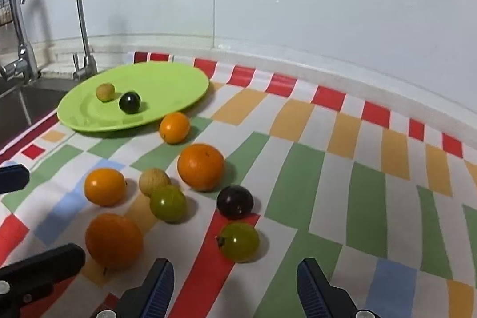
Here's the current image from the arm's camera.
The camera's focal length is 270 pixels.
I need the width of the green fruit at x=239, y=240. Use inches. Round it. Format: JSON
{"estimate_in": 1}

How do the faucet at x=89, y=70 and the small orange fruit at x=200, y=164 compare, which is closer to the camera? Format: JSON
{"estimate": "small orange fruit"}

Tell me the distance from the viewpoint to the green fruit at x=239, y=240. Use inches. Round it. Format: JSON
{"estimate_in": 7}

The small orange fruit at x=200, y=164 less wide than 3 inches? Format: JSON
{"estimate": true}

